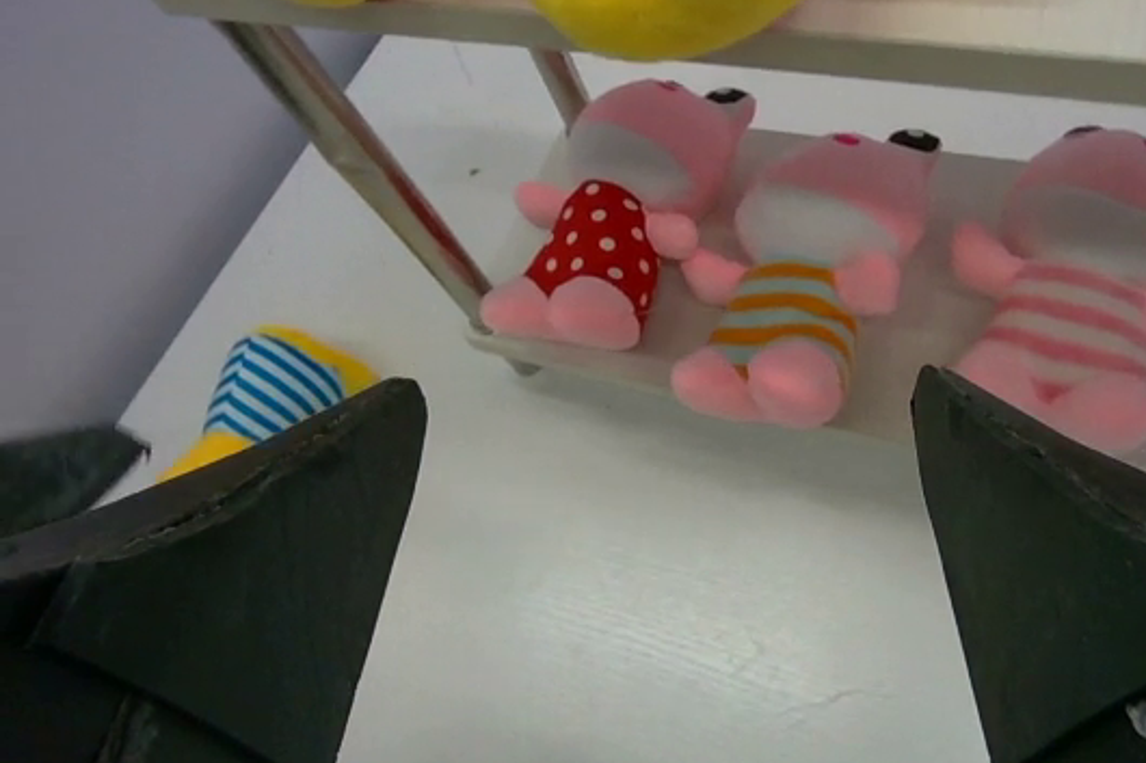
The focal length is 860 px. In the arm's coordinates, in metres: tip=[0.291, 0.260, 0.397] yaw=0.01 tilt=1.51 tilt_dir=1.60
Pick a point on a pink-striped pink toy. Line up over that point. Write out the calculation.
Pink-striped pink toy: at (1108, 260)
Spot straight below the gripper: (855, 734)
Error right in the image: about 0.152 m
Error up in the image: about 0.174 m
Image right, in the arm's axes = (cos(yaw), sin(yaw)) = (cos(0.01), sin(0.01)) = (1.000, 0.010)
Image up, in the arm's axes = (-sin(yaw), cos(yaw)) = (-0.010, 1.000)
Move = error right * image right + error up * image up = 0.152 * (1.000, 0.010) + 0.174 * (-0.010, 1.000) = (0.150, 0.176) m
Goal = tip + move = (0.291, 0.260) + (0.150, 0.176) = (0.441, 0.436) m
Distance to move = sqrt(0.150^2 + 0.176^2) = 0.231 m
Lined up before moving (within 0.02 m)? 0.231 >= 0.02, so no
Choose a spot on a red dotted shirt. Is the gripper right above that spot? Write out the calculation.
Red dotted shirt: at (597, 238)
Spot straight below the gripper: (855, 734)
Error right in the image: about -0.103 m
Error up in the image: about 0.230 m
Image right, in the arm's axes = (cos(yaw), sin(yaw)) = (cos(0.01), sin(0.01)) = (1.000, 0.010)
Image up, in the arm's axes = (-sin(yaw), cos(yaw)) = (-0.010, 1.000)
Move = error right * image right + error up * image up = -0.103 * (1.000, 0.010) + 0.230 * (-0.010, 1.000) = (-0.105, 0.229) m
Goal = tip + move = (0.291, 0.260) + (-0.105, 0.229) = (0.186, 0.489) m
Distance to move = sqrt((-0.105)^2 + 0.229^2) = 0.252 m
Lined up (within 0.02 m)? 0.252 >= 0.02, so no
